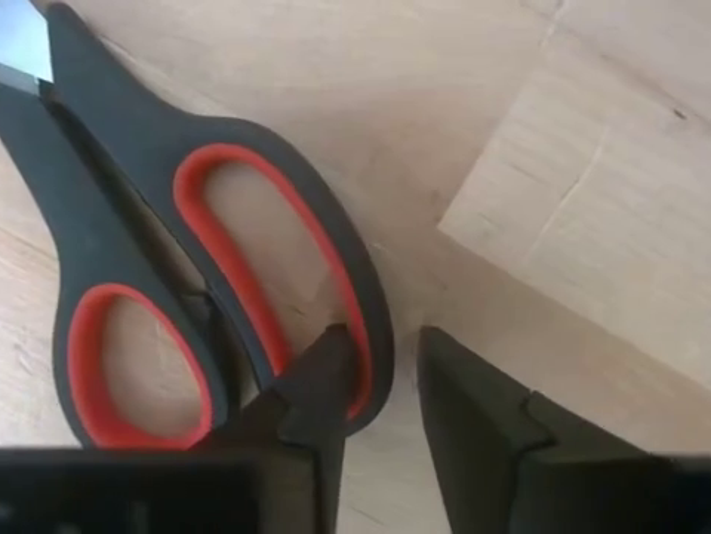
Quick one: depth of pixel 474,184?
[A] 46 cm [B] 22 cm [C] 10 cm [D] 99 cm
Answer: C
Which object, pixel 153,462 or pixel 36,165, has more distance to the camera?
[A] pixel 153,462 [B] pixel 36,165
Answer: B
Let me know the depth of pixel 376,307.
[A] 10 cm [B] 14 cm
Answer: A
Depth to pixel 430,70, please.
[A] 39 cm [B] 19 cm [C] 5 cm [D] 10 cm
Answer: D
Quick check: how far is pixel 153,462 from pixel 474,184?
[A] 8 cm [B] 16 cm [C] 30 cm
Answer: A
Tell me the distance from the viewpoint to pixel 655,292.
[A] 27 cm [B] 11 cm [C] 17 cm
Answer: B
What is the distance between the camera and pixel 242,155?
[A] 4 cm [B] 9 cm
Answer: B
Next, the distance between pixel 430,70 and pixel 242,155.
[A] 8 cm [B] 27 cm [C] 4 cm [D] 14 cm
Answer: C
